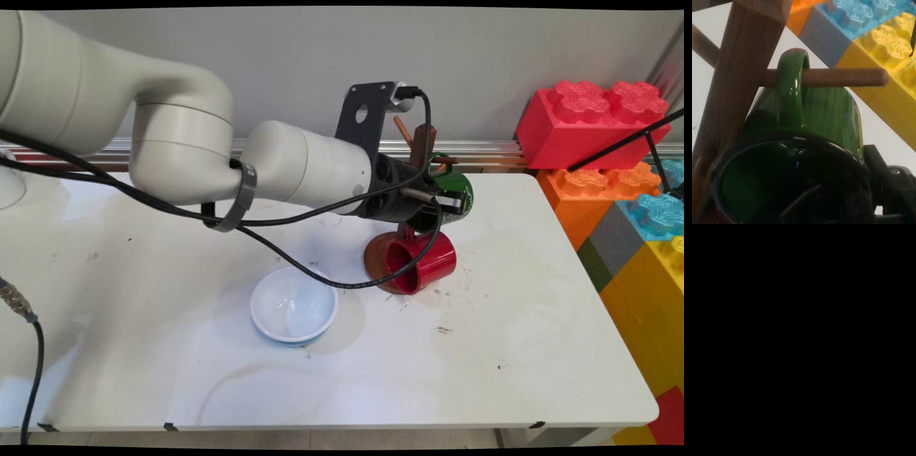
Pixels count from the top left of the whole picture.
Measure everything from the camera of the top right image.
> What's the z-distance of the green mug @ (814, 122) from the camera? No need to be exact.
~16 cm
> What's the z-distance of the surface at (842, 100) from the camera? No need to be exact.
~19 cm
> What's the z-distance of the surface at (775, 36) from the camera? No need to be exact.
~14 cm
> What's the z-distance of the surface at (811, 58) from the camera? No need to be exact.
~60 cm
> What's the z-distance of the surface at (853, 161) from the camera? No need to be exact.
~15 cm
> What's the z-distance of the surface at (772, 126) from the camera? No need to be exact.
~16 cm
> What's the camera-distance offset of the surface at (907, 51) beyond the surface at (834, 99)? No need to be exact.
~68 cm
